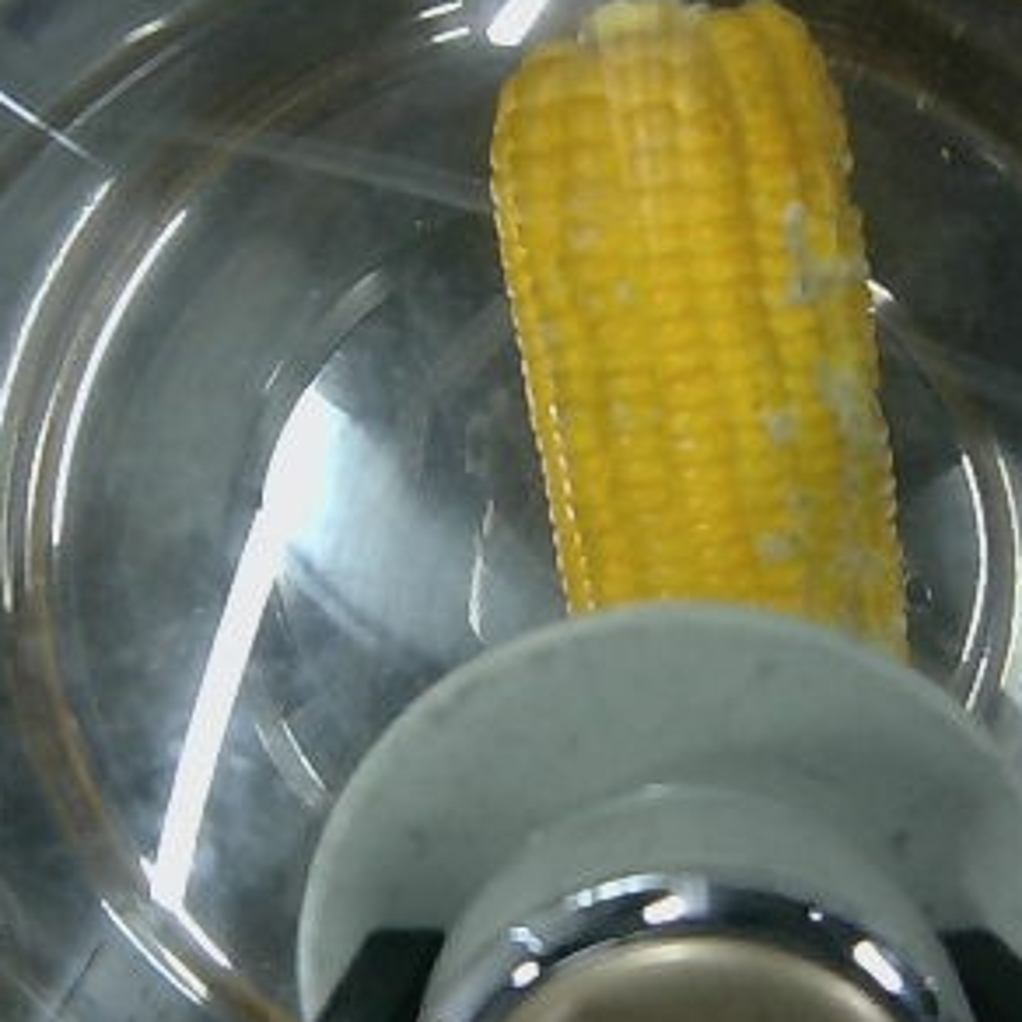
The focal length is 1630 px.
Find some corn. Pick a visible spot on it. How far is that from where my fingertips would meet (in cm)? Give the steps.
Where the fingertips would meet: at (676, 1002), depth: about 16.0 cm
Corn: at (698, 348), depth: about 21.9 cm
Ahead = object depth - fingertip depth = 21.9 - 16.0 = 5.9 cm
Right of the fingertips: about 0.7 cm
Down from the fingertips: about -6.7 cm
Straight-line distance = sqrt(ahead^2 + right^2 + down^2) = sqrt(5.9^2 + 0.7^2 + (-6.7)^2) = 9.0 cm
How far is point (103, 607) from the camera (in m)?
0.254
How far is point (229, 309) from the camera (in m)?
0.250
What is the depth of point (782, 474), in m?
0.221
